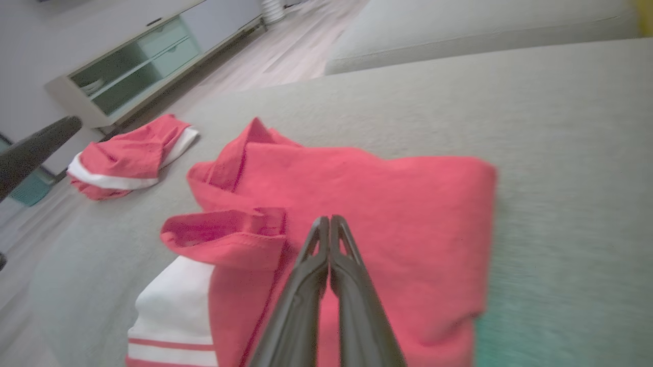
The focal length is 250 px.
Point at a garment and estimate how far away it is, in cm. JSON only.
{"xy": [114, 168], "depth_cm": 29.8}
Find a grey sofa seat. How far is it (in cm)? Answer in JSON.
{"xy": [411, 31], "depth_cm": 47.1}
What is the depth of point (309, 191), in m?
0.147
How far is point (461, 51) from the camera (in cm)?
42.9
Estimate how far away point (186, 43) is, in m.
2.012
